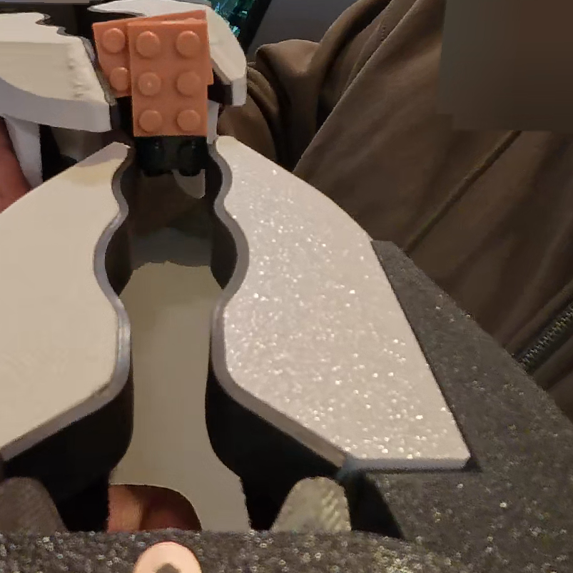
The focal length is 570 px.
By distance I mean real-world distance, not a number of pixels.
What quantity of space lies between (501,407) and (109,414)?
0.047 m

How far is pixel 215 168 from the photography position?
4.50 inches

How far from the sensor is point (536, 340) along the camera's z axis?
26.0cm

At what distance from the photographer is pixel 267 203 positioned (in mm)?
104

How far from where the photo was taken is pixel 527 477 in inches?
2.84

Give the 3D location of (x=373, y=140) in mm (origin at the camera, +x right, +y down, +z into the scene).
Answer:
(46, -83, 324)

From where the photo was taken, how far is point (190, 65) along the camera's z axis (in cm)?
11.1

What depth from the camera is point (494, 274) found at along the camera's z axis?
27.9cm

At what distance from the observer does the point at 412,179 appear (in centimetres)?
31.2

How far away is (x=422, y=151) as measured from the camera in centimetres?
31.0

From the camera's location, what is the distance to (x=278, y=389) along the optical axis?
7.5cm

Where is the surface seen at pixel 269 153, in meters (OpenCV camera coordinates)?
(-0.014, -0.095, 0.402)

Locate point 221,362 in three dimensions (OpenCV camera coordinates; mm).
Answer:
(-9, 9, 77)
